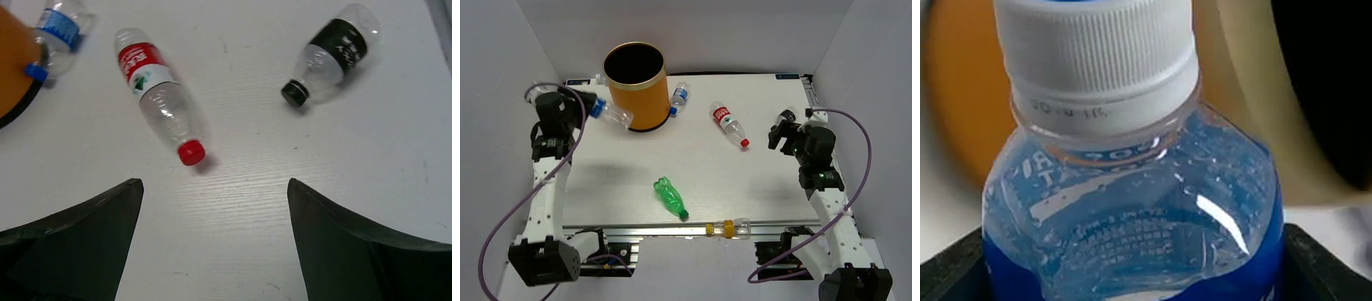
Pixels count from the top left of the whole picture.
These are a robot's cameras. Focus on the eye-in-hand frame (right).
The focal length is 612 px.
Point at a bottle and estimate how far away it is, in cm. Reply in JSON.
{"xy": [1135, 255], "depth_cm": 10.3}
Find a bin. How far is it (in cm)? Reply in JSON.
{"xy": [1305, 22], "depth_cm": 41.6}
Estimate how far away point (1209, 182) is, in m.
0.109
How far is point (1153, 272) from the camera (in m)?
0.102
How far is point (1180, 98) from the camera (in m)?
0.104
